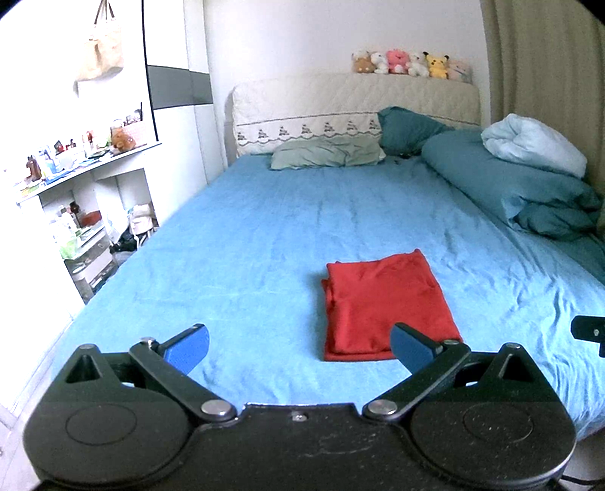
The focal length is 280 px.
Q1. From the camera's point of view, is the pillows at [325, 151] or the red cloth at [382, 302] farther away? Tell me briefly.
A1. Probably the pillows.

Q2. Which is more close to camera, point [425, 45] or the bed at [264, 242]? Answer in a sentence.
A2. The bed at [264, 242] is in front.

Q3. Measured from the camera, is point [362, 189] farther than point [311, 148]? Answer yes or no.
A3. No

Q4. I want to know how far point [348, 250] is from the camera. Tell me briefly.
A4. Approximately 0.66 meters.

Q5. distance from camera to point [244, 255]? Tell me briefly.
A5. Approximately 0.67 meters.

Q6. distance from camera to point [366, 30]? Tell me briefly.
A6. Estimated at 1.52 meters.

